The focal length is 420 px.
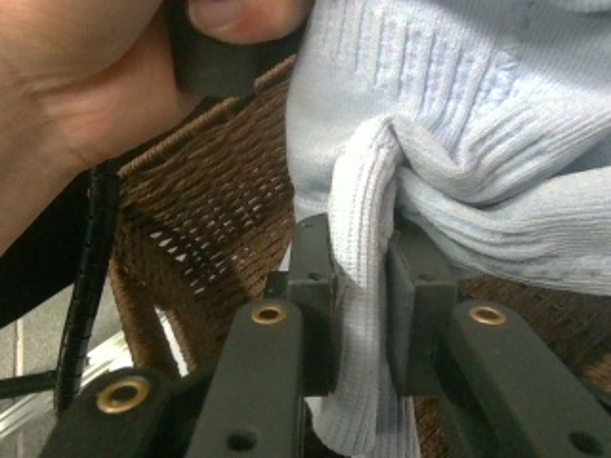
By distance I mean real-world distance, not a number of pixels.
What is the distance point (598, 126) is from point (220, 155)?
25.1cm

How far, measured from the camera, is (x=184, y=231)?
323 mm

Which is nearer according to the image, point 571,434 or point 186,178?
point 571,434

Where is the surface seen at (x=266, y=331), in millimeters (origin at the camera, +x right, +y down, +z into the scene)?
(-6, 17, 68)

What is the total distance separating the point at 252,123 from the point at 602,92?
24.1 cm

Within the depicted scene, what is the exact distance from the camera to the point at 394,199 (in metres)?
0.095

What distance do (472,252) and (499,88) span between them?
0.038m

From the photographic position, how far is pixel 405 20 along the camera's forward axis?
92 mm

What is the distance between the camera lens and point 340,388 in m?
0.084

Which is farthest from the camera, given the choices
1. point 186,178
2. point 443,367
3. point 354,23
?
point 186,178

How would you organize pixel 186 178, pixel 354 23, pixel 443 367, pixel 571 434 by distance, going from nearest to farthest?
pixel 571 434, pixel 443 367, pixel 354 23, pixel 186 178

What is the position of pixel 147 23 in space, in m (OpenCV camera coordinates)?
(-0.037, -0.048, 0.098)

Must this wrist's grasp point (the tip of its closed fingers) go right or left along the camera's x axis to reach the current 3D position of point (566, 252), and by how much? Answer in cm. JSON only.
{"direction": "right", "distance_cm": 4.7}

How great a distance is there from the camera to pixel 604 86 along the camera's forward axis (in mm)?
92

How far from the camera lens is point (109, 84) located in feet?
0.331

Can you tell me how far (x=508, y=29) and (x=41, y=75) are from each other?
104mm

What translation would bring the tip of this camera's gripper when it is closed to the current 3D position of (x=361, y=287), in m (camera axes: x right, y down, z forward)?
(0.001, 0.003, -0.027)

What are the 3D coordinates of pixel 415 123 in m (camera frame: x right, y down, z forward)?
(0.025, -0.024, 0.094)

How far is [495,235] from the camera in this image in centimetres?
9.1

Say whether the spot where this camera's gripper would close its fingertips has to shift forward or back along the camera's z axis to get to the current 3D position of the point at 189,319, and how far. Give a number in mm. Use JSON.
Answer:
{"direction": "forward", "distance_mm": 165}

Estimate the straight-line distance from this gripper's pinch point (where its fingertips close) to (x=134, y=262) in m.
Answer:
0.179

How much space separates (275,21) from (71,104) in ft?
0.176

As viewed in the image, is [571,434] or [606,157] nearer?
[571,434]

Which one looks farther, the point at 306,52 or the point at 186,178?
the point at 186,178

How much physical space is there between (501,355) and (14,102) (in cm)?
11.0

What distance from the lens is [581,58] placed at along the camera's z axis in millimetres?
92

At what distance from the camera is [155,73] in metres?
0.107
